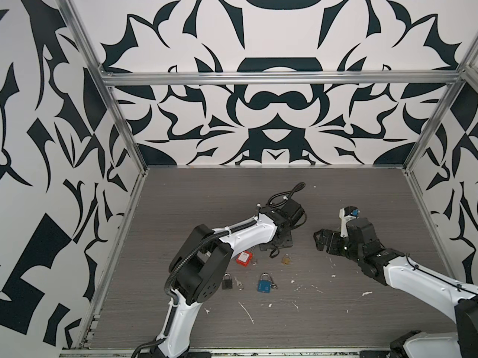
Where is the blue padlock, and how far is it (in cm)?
(264, 284), 90.5 cm
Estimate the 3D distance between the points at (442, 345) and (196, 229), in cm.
52.6
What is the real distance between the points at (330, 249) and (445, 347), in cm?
34.0
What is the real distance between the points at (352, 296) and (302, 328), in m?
0.193
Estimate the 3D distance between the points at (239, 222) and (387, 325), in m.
0.562
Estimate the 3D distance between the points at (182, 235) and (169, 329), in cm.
21.5
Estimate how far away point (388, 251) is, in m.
0.669
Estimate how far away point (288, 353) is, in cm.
78.6
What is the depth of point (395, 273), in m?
0.602
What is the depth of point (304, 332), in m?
0.819
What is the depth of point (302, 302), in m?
0.874
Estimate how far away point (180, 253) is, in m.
0.555
